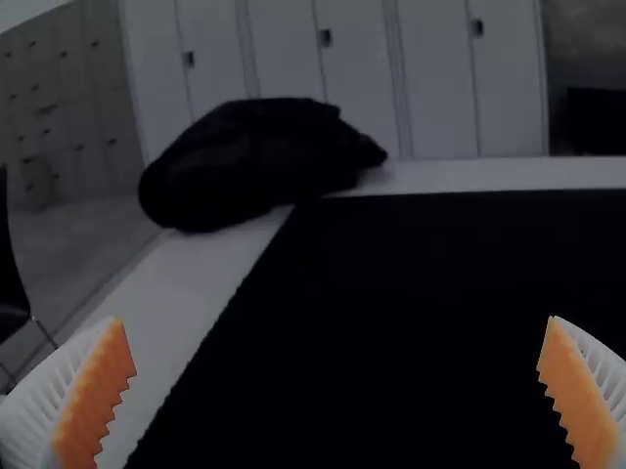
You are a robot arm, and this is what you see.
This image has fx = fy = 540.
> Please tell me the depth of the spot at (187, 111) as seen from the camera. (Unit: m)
3.408
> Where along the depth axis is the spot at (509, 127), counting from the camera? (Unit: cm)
320.1
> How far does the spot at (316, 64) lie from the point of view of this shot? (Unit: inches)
125.7
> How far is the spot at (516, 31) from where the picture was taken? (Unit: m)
2.915
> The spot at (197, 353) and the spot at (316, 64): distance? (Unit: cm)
294.5
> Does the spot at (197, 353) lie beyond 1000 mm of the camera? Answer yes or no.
no
